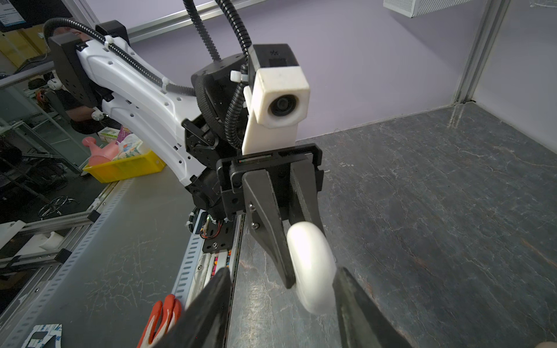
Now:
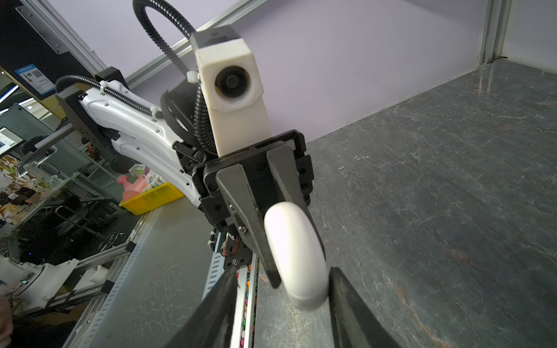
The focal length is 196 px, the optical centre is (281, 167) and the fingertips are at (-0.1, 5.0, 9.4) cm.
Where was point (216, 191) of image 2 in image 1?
[238, 189]
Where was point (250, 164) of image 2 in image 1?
[274, 172]
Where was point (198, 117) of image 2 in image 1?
[231, 114]
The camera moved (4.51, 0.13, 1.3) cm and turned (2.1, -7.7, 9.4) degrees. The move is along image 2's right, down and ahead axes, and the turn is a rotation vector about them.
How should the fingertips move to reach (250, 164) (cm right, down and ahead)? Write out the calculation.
Match in image 1: (274, 172)
Lens distortion: small
Corrected for the turn = (274, 172) rotated by (-2.1, 7.7, -9.4) degrees = (302, 178)
Disparity in x = 302 - 250 = 52 px
Pixels from centre = 302 - 281 = 21 px
Depth = (focal length * move right - pixels from centre * move ahead) / disparity = (196 * 4.51 - 21 * 1.3) / 52 = (883.96 - 27.3) / 52 = 856.66 / 52 = 16.5 cm
Right of the camera = (x - centre x) * depth / focal length = (250 - 281) * 16.5 / 196 = -2.6 cm
Down from the camera = (y - centre y) * depth / focal length = (164 - 167) * 16.5 / 196 = -0.3 cm
From the fingertips = (right, down, depth) - fingertips = (-2.6, -0.3, 16.5) - (-0.1, 5.0, 9.4) = (-2.5, -5.3, 7.1) cm
Is that point where the fingertips would close? no
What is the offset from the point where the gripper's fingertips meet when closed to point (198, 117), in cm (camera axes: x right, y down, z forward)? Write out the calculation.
Match in image 1: (231, 114)
Lens distortion: small
Corrected for the turn = (231, 114) rotated by (-2.1, 7.7, -9.4) degrees = (251, 129)
Disparity in x = 251 - 198 = 53 px
Pixels from centre = 251 - 281 = -30 px
Depth = (focal length * move right - pixels from centre * move ahead) / disparity = (196 * 4.51 - (-30) * 1.3) / 53 = (883.96 - (-39)) / 53 = 922.96 / 53 = 17.4 cm
Right of the camera ≈ -7.4 cm
Down from the camera ≈ -4.1 cm
From the fingertips = (right, down, depth) - fingertips = (-7.4, -4.1, 17.4) - (-0.1, 5.0, 9.4) = (-7.3, -9.1, 8.0) cm
Is that point where the fingertips would close? no
